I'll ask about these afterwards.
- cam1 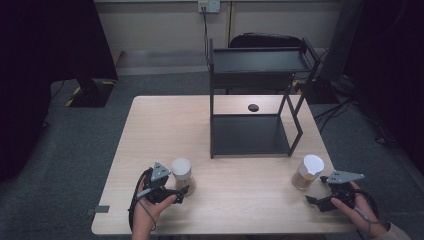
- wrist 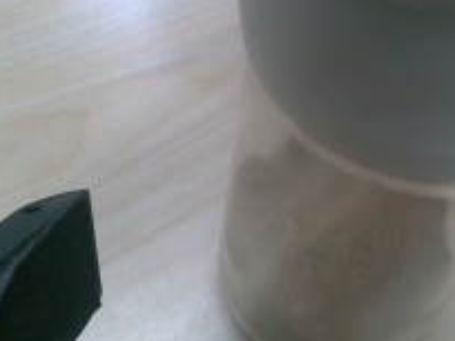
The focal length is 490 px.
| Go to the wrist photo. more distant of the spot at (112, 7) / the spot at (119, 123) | the spot at (112, 7) |
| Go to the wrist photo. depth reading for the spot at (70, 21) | 25.1 centimeters |
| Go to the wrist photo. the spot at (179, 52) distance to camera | 23.9 centimeters |
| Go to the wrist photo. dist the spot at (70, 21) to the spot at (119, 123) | 7.2 centimeters |
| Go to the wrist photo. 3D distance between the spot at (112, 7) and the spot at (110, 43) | 2.6 centimeters |
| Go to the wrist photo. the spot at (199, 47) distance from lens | 24.1 centimeters |
